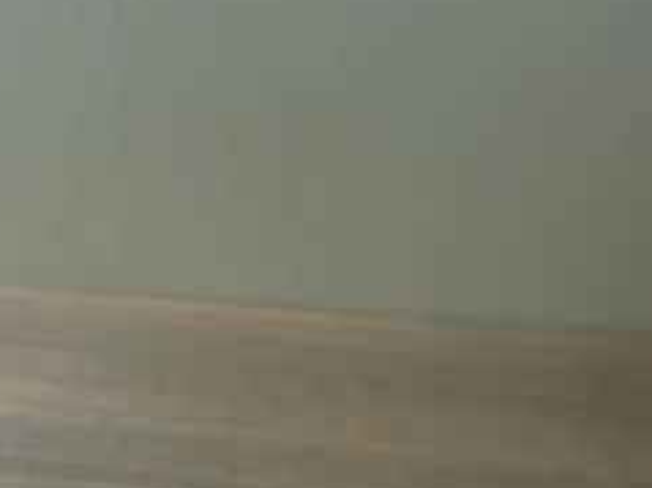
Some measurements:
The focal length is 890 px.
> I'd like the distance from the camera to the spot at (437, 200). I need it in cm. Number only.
61.2
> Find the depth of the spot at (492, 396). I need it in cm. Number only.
53.0
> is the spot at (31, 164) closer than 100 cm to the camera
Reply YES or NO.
YES
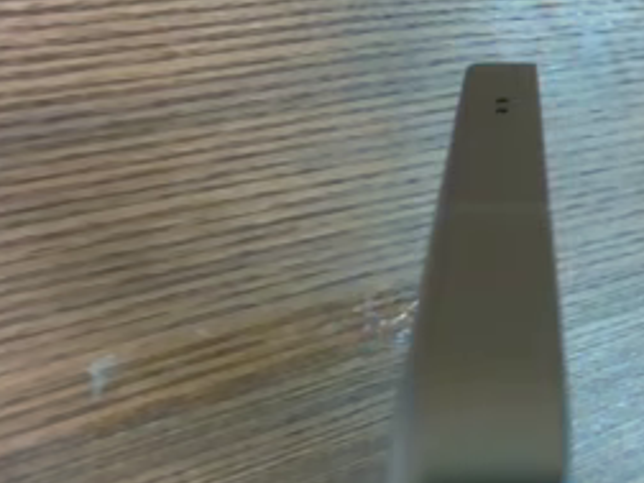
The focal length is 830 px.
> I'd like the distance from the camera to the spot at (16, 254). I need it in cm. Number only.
15.1
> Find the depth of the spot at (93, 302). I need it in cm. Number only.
15.9
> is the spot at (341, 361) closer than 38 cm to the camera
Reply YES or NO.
YES
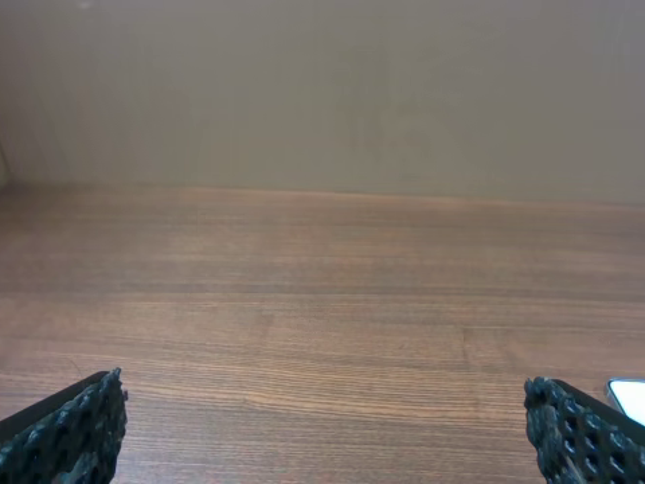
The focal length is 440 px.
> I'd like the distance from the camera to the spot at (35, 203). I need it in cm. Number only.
60.9
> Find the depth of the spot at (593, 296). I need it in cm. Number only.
41.1
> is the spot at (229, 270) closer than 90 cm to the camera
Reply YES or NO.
YES
